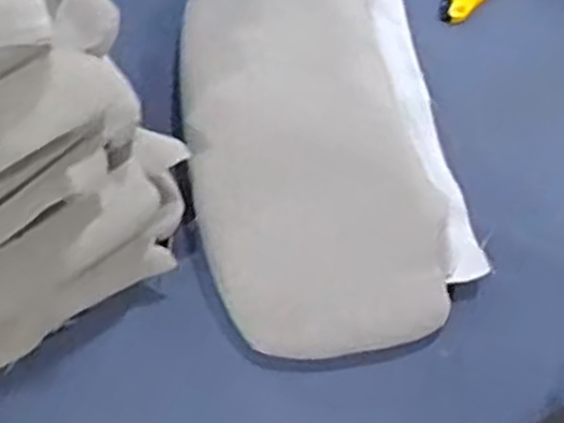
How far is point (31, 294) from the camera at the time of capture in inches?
26.09

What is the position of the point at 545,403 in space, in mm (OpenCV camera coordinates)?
(235, 171, 714)

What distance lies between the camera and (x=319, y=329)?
27.49 inches

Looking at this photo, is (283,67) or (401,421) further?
(283,67)

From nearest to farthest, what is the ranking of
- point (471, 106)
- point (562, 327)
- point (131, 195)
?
point (131, 195)
point (562, 327)
point (471, 106)

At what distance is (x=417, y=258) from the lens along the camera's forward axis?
2.376 feet

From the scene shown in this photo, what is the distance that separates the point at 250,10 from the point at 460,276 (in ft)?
1.173

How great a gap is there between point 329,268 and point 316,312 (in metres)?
0.041

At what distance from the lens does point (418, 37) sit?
34.33 inches

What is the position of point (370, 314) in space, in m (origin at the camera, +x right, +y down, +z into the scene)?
(0.076, 0.089, 0.695)

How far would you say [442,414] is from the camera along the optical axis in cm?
71.7

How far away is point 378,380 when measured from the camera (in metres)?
0.726

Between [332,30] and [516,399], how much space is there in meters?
0.414

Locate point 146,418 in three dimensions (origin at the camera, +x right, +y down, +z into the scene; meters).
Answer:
(-0.115, 0.176, 0.693)

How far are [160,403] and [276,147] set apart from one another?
0.255m

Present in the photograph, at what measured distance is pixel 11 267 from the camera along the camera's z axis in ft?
2.096

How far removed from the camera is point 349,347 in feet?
2.301

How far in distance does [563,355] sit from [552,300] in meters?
0.053

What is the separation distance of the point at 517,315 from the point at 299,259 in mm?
213

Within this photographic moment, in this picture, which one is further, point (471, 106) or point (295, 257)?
point (471, 106)

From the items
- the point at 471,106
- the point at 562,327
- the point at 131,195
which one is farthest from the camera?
the point at 471,106

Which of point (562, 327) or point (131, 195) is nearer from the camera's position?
point (131, 195)

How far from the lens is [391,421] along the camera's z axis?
2.347ft
